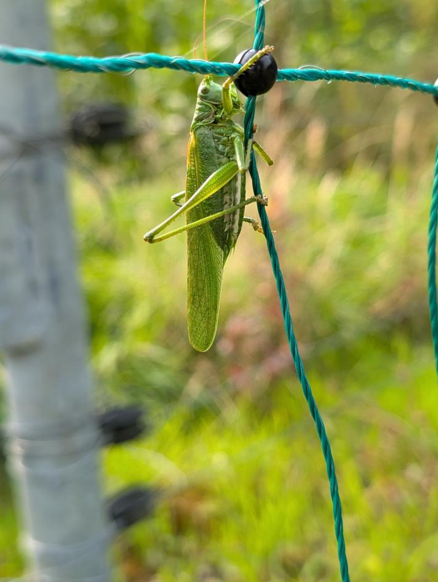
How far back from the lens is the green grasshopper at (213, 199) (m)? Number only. 0.188
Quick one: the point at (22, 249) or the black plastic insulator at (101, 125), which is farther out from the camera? black plastic insulator at (101, 125)
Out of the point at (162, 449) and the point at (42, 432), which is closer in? point at (42, 432)
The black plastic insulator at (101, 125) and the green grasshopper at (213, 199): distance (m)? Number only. 0.155
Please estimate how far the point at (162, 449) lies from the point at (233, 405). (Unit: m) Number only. 0.047
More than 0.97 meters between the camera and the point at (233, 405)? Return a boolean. false
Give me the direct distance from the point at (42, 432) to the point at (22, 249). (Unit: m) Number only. 0.060
